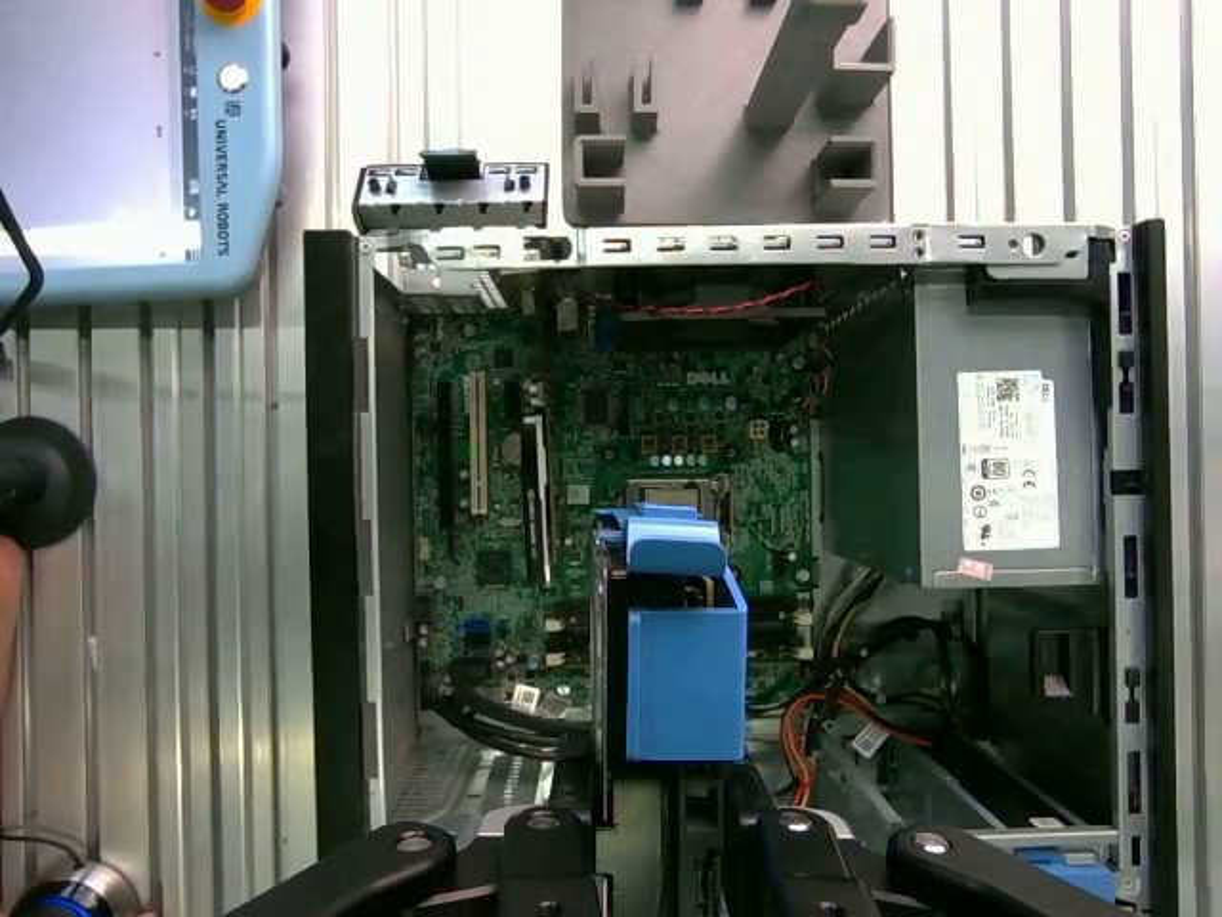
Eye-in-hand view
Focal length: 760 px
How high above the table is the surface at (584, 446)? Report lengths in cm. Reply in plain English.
Its height is 1.8 centimeters.
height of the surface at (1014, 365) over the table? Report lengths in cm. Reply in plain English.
Its height is 15.8 centimeters.
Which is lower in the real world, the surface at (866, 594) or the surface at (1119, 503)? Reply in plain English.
The surface at (866, 594) is lower.
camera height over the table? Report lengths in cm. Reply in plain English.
It's 48.1 centimeters up.
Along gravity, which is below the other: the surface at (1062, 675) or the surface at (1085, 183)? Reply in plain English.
It's the surface at (1085, 183).
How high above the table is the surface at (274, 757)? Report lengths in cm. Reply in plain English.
Its height is 0.0 centimeters.
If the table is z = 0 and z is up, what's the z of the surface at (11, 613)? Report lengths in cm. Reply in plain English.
Its height is 1.5 centimeters.
